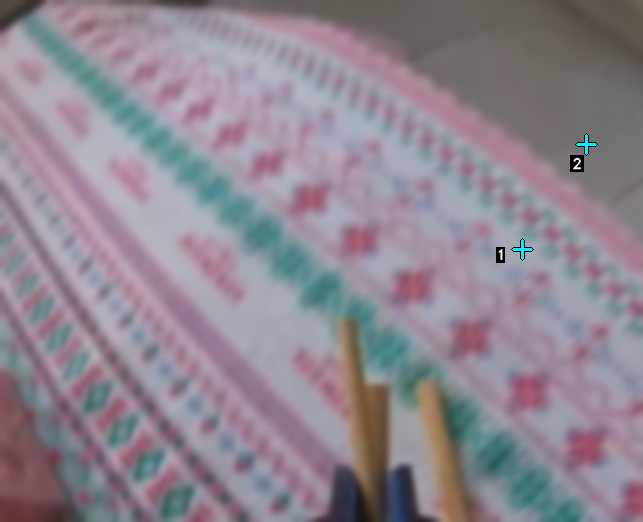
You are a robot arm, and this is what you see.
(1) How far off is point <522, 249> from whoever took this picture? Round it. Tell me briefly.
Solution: In this image, the depth of point <522, 249> is roughly 8 inches.
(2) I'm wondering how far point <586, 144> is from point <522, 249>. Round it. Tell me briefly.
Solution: In the real scene, point <522, 249> and point <586, 144> are separated by 17 inches, point to point.
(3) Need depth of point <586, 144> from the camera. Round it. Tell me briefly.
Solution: The camera is separated from point <586, 144> by 21 inches.
